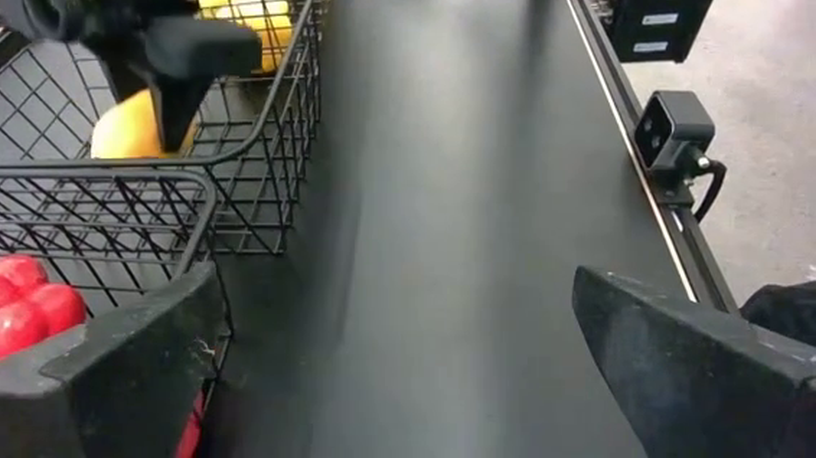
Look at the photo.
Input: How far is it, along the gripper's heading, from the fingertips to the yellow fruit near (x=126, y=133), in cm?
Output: 22.1 centimetres
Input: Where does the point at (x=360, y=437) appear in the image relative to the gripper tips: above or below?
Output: below
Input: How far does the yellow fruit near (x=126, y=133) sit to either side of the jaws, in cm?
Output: left by 17.1 centimetres
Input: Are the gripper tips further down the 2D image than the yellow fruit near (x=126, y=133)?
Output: yes
